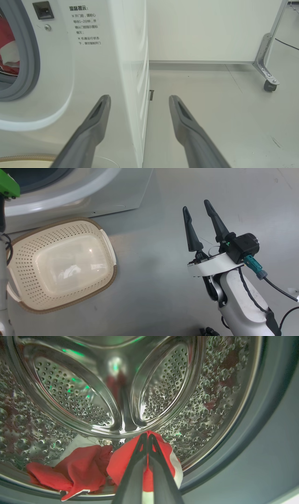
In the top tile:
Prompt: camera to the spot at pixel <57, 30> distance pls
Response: 0.196 m.

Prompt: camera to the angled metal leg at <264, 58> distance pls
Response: 0.827 m.

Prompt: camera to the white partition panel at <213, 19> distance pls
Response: 0.728 m.

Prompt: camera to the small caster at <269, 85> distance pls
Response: 0.744 m.

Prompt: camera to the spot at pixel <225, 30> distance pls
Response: 0.754 m.

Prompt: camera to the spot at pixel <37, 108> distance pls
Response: 0.286 m.

